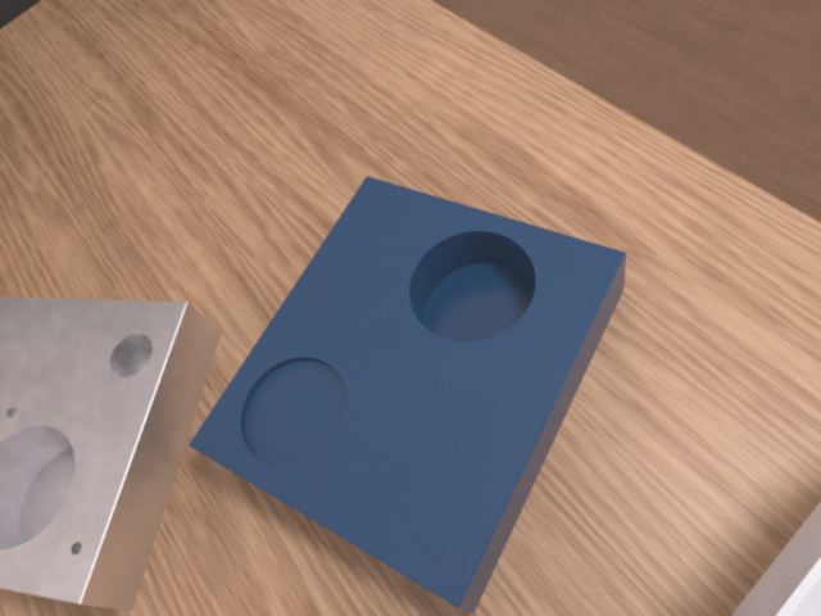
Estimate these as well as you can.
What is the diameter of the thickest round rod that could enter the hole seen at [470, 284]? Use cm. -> 5.3
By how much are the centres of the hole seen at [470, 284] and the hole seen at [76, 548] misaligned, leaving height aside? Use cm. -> 18.8
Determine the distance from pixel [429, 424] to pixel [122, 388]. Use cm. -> 14.1
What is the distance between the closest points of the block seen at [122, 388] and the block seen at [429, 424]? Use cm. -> 2.3
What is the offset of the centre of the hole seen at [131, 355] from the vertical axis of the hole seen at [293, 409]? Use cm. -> 8.8
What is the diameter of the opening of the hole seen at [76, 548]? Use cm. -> 0.5
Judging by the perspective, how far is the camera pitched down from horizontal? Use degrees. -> 58
